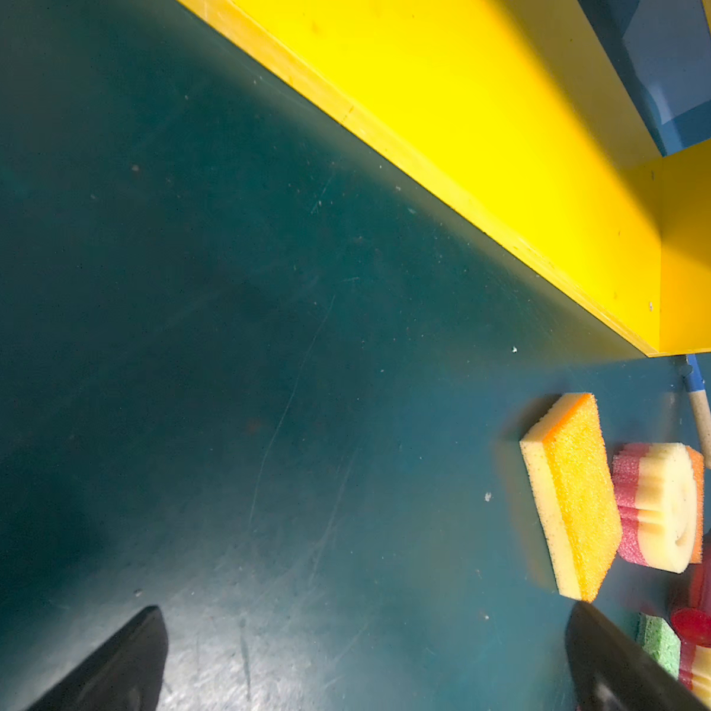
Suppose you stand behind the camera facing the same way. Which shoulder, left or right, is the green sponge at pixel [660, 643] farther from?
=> left
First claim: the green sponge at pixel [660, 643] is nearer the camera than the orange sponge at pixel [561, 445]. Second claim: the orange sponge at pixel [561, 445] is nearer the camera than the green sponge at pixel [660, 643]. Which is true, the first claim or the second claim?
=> the second claim
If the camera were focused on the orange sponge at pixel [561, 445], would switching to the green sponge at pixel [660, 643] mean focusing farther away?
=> yes
